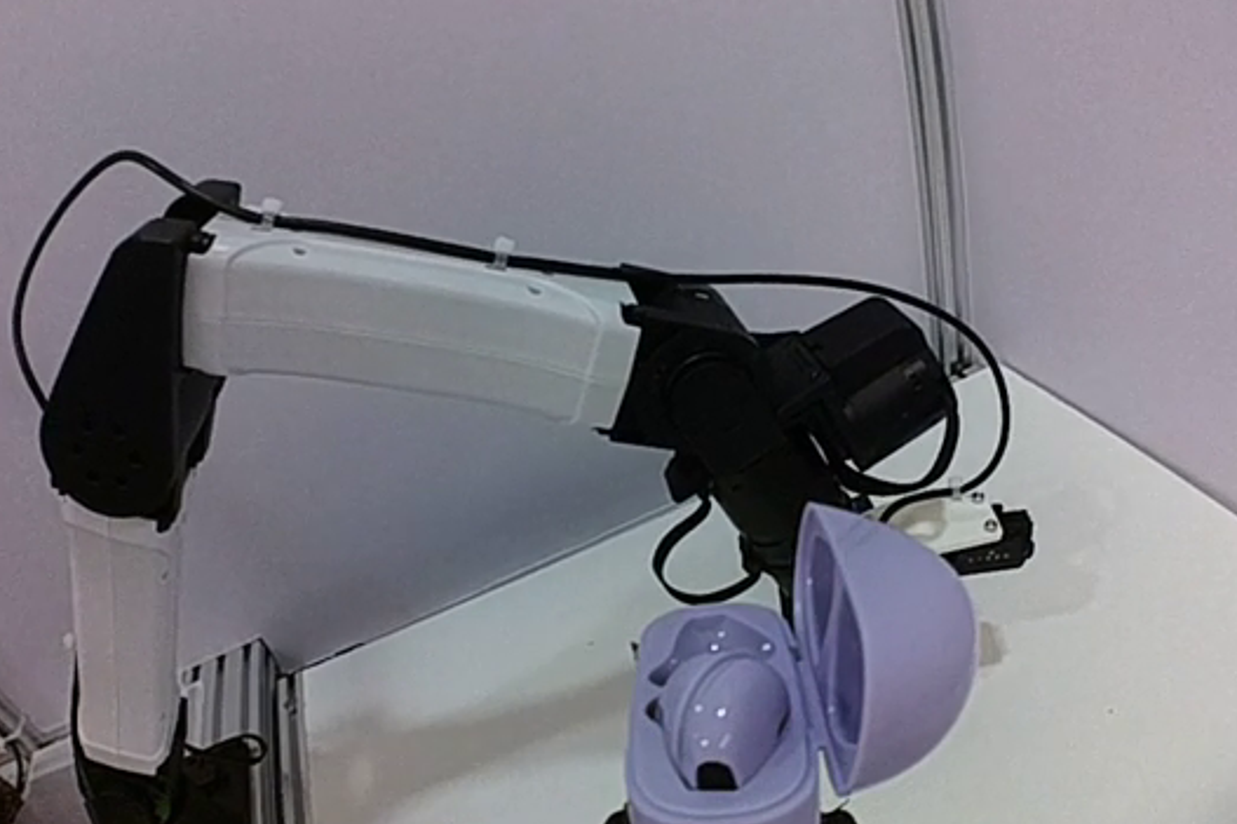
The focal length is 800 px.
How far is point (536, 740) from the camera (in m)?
0.50
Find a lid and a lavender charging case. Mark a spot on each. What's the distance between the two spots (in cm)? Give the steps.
Lid: at (886, 623), depth ≈ 8.5 cm
Lavender charging case: at (745, 700), depth ≈ 8.1 cm
Difference across the image ≈ 1.7 cm
Depth difference = 8.5 - 8.1 = 0.4 cm
Distance = √(difference across the image² + depth difference²) = √(1.7² + 0.4²) = 1.7 cm
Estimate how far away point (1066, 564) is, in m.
0.53
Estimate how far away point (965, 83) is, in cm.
62.0
